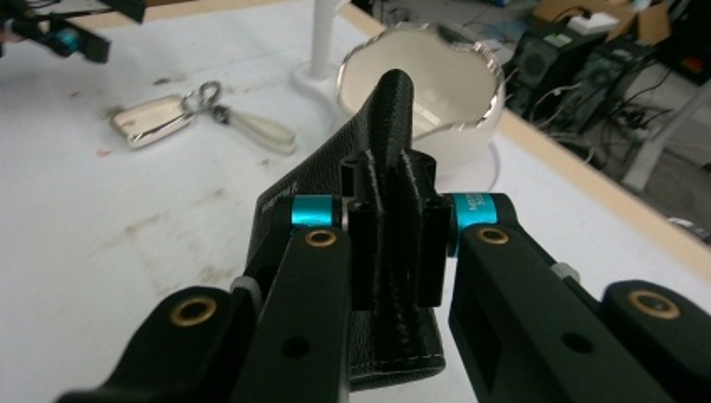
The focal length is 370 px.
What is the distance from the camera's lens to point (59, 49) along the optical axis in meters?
0.279

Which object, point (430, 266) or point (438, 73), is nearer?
point (430, 266)

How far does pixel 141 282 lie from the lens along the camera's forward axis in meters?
0.240

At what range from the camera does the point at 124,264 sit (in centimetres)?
24.6

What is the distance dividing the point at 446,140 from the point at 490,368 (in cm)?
19.9

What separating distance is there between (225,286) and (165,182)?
4.43 inches

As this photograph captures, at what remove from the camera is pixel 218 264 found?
25.6cm

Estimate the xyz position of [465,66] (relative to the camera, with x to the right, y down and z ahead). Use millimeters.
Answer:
(90, -109, 295)

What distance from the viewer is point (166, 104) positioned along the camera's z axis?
34.1 cm

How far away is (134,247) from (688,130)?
2.288m

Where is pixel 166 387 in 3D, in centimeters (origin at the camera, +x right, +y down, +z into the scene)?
(-2.4, 2.4, 4.6)

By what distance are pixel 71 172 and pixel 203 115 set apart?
0.121 m

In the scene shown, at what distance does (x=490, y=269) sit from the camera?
66 mm

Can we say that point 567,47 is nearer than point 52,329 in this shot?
No

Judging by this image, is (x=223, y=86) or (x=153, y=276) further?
(x=223, y=86)

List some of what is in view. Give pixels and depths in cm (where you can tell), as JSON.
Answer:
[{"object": "wallet", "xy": [378, 133]}, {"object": "bowl", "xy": [436, 76], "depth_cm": 31.4}]

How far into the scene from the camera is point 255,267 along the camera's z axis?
7.9cm

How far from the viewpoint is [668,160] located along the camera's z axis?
153.3cm
